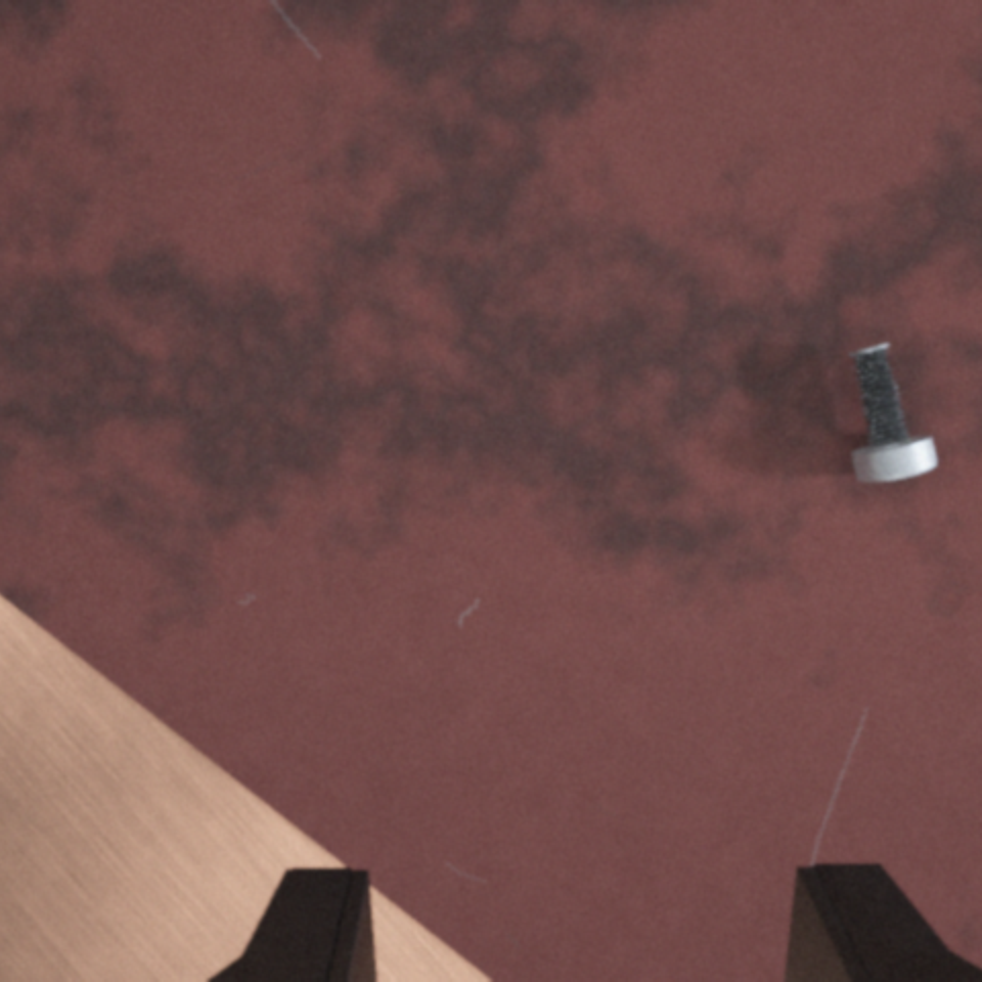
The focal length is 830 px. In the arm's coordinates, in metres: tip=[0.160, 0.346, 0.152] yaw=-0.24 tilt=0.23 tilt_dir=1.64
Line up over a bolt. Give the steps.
Bolt: at (886, 426)
Spot straight below the gripper: (571, 729)
Offset right in the picture: about 0.065 m
Offset up in the picture: about 0.068 m
Picture right, in the arm's axes = (cos(yaw), sin(yaw)) = (cos(-0.24), sin(-0.24)) = (0.971, -0.238)
Picture up, in the arm's axes = (-sin(yaw), cos(yaw)) = (0.238, 0.971)
Move = offset right * picture right + offset up * picture up = 0.065 * (0.971, -0.238) + 0.068 * (0.238, 0.971) = (0.079, 0.051) m
Target = tip + move = (0.160, 0.346) + (0.079, 0.051) = (0.239, 0.397) m
Length of the move = sqrt(0.079^2 + 0.051^2) = 0.094 m
Lined up before moving (within 0.02 m)? 0.094 >= 0.02, so no
